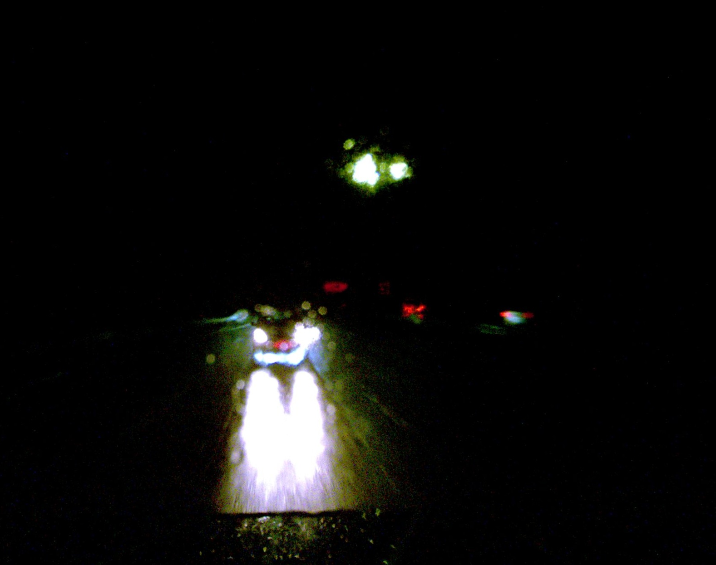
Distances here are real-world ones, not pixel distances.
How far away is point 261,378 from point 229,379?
171cm

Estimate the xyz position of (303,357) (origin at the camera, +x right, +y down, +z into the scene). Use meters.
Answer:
(-1.53, 2.15, 11.68)

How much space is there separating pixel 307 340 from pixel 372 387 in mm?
3961

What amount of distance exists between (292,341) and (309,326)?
93 centimetres

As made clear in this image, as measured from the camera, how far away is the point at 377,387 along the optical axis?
8.11m

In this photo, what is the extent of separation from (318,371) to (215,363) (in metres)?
3.24

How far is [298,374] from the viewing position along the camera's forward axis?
951 centimetres

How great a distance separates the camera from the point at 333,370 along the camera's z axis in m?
10.1

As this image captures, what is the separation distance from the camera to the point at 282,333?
11.5 metres

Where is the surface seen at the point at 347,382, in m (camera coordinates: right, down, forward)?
(-0.20, 2.08, 8.63)

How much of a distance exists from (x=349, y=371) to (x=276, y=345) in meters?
2.18

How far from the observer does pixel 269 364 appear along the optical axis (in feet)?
35.2

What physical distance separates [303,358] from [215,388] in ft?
13.8

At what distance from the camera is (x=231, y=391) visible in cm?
762

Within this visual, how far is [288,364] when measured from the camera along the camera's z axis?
10779mm

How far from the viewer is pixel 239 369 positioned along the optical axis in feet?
34.0

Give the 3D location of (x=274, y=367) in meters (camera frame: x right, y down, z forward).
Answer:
(-2.16, 2.24, 10.66)

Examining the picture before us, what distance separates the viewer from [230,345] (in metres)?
16.0
